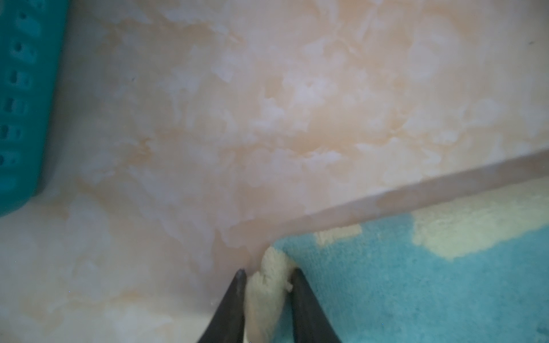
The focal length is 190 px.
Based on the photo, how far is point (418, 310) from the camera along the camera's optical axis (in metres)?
0.090

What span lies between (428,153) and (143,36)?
0.148 meters

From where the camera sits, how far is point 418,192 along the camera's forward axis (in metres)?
0.091

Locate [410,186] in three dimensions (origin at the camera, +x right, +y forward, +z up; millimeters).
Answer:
(68, 91, -7)

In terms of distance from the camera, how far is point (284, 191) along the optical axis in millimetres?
95

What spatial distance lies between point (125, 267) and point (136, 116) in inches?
2.96

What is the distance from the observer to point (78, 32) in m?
0.097

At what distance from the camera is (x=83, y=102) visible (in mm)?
99

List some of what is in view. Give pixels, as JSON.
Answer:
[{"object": "blue mesh basket", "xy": [21, 104]}]

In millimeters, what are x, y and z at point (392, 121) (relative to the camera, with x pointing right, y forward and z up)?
(59, 90, 21)

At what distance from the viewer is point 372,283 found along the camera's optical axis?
0.091 meters

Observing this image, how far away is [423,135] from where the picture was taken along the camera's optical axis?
0.090 metres

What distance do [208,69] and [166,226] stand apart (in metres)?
0.077

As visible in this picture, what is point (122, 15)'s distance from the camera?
9.5cm

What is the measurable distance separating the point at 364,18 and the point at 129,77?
0.117m
